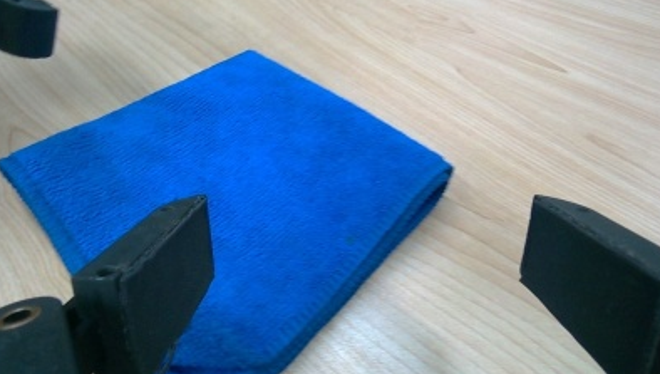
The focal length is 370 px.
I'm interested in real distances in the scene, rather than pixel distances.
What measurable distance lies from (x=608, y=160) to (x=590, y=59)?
10.1 cm

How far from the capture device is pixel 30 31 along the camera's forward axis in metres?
0.14

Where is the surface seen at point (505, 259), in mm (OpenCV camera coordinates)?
(79, 32, 162)

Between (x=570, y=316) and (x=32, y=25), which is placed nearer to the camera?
(x=570, y=316)

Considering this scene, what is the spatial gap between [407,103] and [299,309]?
0.484ft

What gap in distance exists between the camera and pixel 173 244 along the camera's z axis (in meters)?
0.07

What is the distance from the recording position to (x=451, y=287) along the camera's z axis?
154mm

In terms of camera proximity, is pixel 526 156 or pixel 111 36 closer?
pixel 526 156

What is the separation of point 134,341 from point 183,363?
72 millimetres

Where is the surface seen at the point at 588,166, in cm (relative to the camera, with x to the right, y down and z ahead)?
(14.1, -1.1, 19.4)

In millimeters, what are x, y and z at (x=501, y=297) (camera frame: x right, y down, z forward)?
(72, 47, 151)

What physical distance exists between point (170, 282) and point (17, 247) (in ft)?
0.48

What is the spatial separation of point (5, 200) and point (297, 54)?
18.7cm

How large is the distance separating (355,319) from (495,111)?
0.15 m

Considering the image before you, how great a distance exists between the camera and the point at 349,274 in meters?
0.14

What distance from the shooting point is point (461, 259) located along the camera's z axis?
0.16 metres

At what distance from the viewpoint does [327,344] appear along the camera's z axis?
14.1 cm

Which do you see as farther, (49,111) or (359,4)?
(359,4)

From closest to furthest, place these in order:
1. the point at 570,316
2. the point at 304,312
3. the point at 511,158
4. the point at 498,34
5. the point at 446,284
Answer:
the point at 570,316, the point at 304,312, the point at 446,284, the point at 511,158, the point at 498,34

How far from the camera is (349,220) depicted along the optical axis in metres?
0.15

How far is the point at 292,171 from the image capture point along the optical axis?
0.17 m

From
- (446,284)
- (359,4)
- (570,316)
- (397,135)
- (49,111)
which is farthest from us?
(359,4)

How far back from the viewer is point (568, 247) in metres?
0.08
